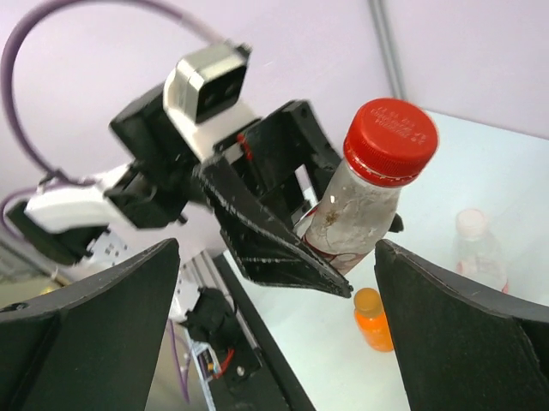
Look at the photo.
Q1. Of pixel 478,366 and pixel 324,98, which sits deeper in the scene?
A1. Pixel 324,98

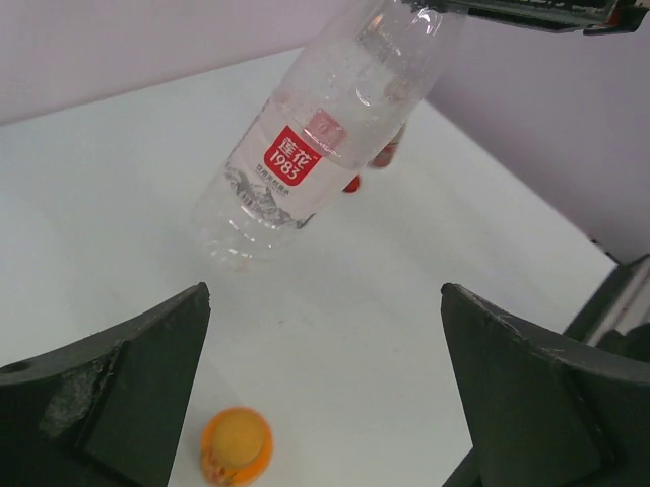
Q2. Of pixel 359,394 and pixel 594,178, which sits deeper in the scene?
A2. Pixel 594,178

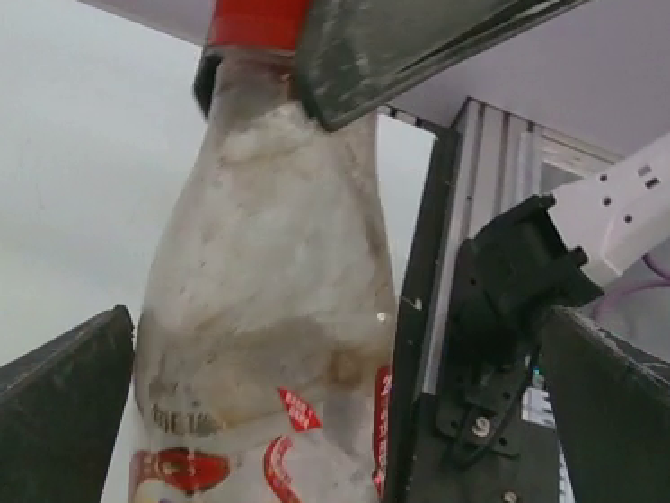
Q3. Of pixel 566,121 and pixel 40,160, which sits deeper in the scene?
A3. Pixel 566,121

